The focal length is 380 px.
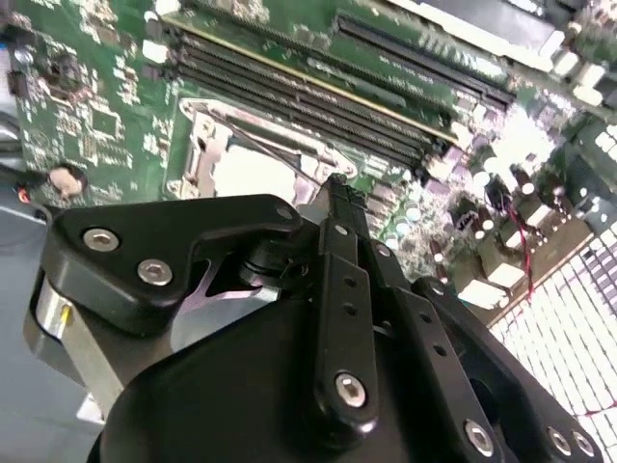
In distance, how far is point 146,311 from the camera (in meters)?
0.067

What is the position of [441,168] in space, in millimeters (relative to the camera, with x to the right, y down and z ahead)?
(67, -31, 191)

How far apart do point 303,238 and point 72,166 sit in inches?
7.71

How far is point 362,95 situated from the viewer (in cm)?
16.3

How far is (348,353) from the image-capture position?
69 millimetres

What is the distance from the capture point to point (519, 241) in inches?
8.49

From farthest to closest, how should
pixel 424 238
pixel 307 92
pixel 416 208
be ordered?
pixel 424 238, pixel 416 208, pixel 307 92

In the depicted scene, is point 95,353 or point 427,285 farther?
point 427,285

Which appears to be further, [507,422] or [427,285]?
[427,285]

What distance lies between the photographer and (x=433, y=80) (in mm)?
181

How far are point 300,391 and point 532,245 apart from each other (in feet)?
0.656

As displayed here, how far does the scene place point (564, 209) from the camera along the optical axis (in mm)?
203

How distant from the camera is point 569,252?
0.193 meters

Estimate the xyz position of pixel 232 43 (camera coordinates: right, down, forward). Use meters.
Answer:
(-0.030, -0.074, 0.152)

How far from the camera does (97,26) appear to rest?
0.603 ft

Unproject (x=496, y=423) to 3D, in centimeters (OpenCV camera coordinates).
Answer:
(4.4, 4.4, 8.7)

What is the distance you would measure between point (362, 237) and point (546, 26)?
0.079m

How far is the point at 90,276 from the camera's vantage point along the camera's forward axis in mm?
67

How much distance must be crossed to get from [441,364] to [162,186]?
8.22 inches

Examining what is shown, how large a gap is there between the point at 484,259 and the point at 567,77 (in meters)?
0.131

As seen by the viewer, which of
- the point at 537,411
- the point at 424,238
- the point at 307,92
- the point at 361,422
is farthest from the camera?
the point at 424,238

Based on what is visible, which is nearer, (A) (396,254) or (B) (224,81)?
(B) (224,81)

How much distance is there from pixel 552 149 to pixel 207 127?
18.2 centimetres
